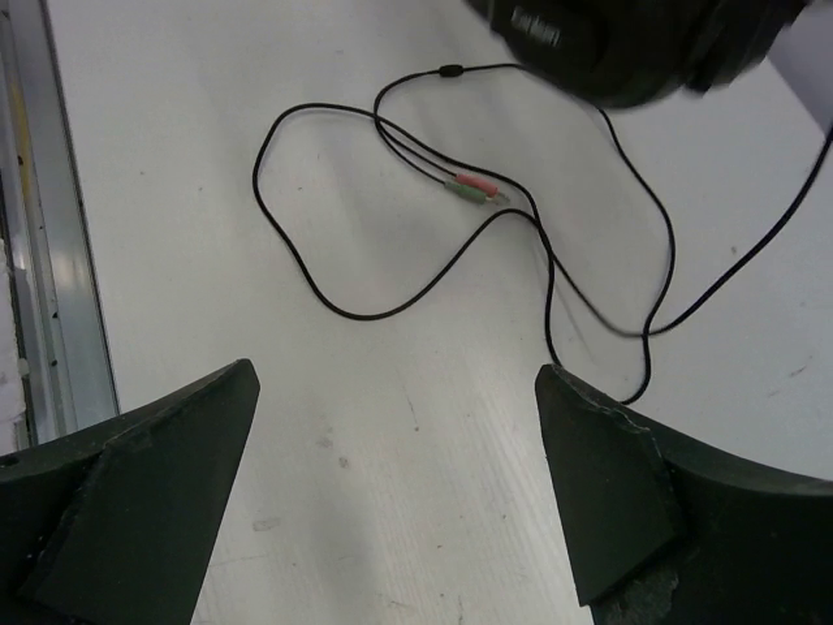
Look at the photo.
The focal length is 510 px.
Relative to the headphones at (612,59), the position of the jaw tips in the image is lower.
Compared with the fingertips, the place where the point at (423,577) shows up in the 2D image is lower.
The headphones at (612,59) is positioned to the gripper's right.
